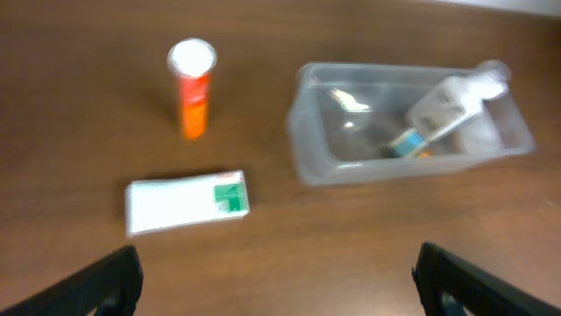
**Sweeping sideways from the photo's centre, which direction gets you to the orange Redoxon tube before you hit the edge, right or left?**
left

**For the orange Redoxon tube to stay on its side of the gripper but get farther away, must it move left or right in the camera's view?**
left

